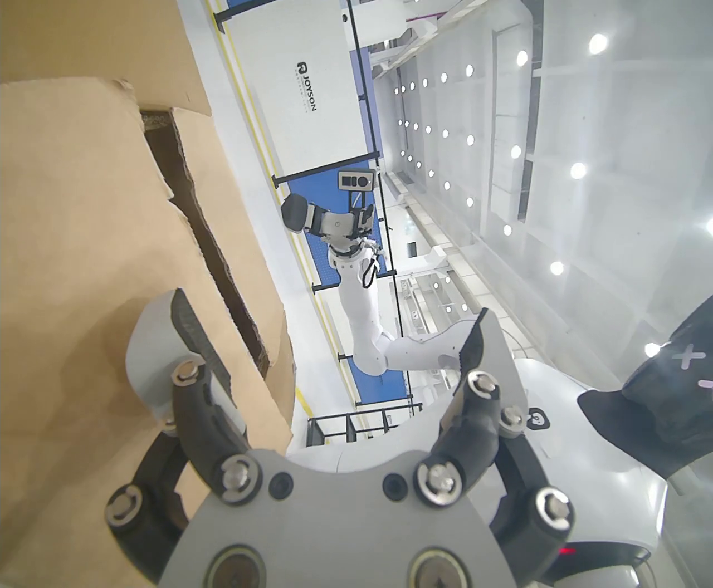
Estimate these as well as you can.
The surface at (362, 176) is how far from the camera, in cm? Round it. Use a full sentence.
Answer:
The distance between the lens and the surface at (362, 176) is 46cm.
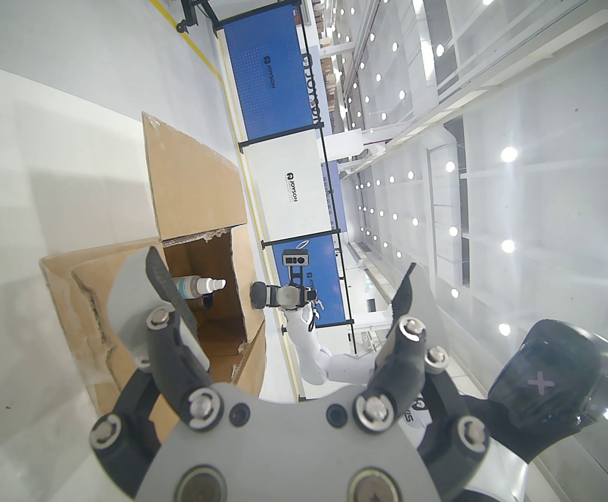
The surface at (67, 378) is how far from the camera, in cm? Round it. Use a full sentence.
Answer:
The distance between the lens and the surface at (67, 378) is 24cm.
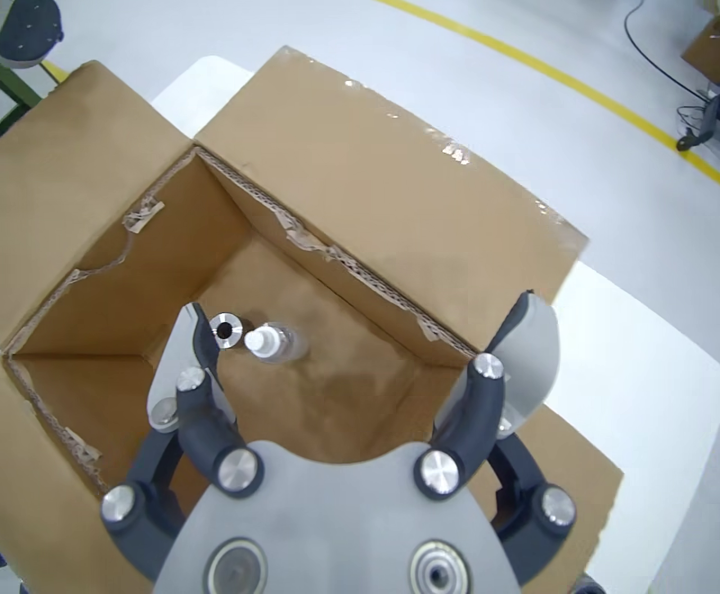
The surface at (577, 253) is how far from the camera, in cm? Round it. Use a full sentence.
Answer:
The distance between the lens and the surface at (577, 253) is 18cm.
